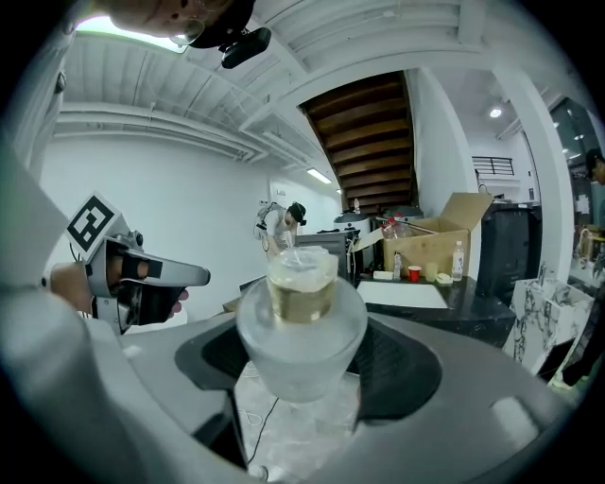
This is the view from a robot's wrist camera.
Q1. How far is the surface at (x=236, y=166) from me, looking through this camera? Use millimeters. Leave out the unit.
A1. 2235

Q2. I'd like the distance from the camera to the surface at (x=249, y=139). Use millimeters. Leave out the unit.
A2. 1934

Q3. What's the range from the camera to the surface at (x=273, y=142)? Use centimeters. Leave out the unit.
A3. 208.9

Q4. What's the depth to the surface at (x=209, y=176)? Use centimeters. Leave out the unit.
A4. 183.8

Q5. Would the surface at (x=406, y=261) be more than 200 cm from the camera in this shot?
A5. no

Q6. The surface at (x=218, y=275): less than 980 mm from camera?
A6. no

